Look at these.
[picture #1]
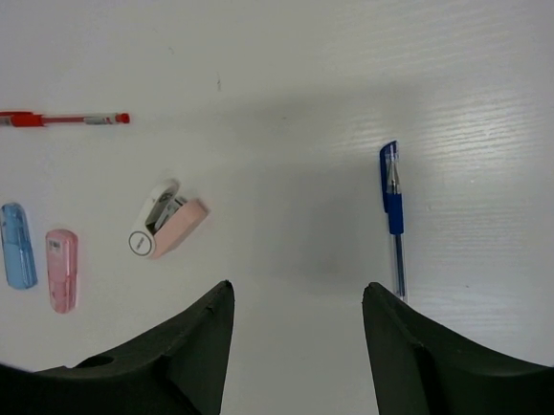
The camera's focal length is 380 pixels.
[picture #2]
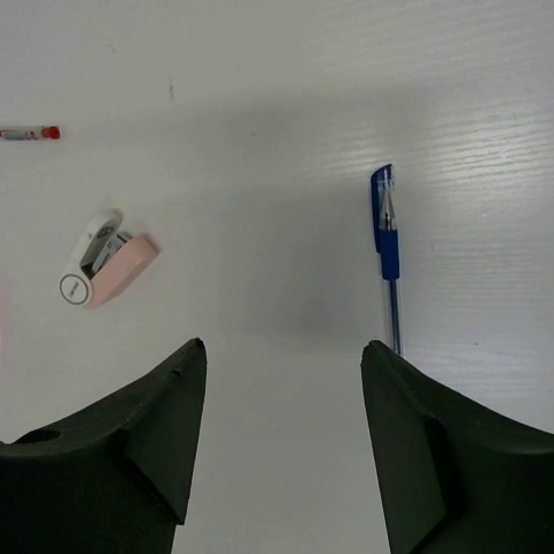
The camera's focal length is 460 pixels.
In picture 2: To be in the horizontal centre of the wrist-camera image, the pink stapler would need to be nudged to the right.
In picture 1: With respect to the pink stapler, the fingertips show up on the right side of the frame.
